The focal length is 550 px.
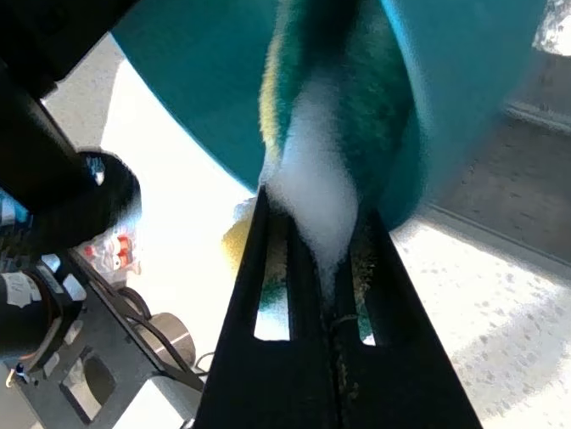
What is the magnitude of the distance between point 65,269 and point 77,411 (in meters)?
0.142

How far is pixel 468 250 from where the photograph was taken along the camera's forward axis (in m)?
0.266

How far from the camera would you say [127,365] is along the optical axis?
1.675 feet

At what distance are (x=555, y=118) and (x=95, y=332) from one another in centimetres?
44.6

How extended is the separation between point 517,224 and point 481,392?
0.286ft

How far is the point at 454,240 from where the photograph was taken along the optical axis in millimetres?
269

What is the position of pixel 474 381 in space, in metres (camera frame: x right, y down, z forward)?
(0.095, 0.084, 0.284)

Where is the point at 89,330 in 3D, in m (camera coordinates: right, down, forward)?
(-0.197, 0.116, 0.536)

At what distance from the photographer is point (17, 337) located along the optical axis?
20.06 inches

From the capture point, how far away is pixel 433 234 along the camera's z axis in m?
0.273

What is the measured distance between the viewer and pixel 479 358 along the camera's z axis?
0.279 meters

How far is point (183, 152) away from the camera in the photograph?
15.14 inches

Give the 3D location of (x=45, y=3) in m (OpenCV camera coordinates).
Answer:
(-0.053, -0.046, 0.115)

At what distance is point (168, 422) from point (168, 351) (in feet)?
0.201

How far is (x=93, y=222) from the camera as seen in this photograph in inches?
4.29

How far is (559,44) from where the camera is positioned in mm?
382
